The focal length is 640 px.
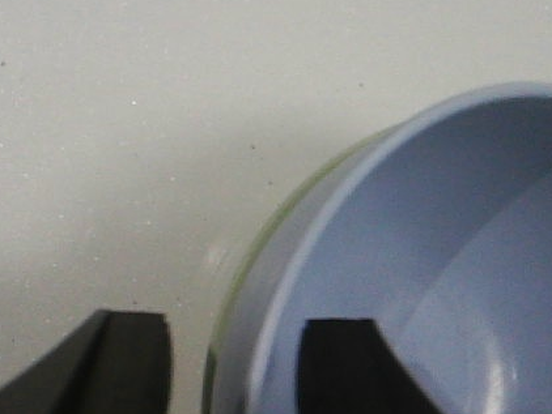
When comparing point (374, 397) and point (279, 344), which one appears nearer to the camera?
point (374, 397)

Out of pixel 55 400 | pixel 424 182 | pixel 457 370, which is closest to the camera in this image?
pixel 55 400

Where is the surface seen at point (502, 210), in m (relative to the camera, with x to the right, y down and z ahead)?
(0.061, 0.001, 0.177)

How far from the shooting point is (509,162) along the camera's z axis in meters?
0.16

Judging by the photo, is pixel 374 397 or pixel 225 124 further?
pixel 225 124

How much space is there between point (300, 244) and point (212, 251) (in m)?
0.07

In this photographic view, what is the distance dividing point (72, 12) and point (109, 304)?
0.289ft

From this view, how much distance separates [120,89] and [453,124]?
9.8cm

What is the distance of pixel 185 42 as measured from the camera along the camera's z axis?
0.20m

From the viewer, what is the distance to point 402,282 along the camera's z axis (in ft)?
0.59

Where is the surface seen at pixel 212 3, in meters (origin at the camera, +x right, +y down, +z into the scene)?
(-0.020, -0.063, 0.198)

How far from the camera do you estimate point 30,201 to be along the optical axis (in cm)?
18.4

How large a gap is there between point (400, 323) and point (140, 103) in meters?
0.10

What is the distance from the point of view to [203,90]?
0.20m

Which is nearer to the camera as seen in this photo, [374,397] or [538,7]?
[374,397]

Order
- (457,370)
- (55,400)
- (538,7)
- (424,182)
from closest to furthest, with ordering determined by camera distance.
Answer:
(55,400)
(424,182)
(457,370)
(538,7)

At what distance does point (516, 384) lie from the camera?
0.19 m

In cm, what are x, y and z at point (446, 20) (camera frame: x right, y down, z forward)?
(5.4, -6.0, 21.0)

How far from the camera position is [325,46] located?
0.664ft

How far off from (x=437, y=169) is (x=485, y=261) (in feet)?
0.12

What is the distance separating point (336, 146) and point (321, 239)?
43 millimetres

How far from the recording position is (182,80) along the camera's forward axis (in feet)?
0.64

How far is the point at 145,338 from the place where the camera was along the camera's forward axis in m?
0.10
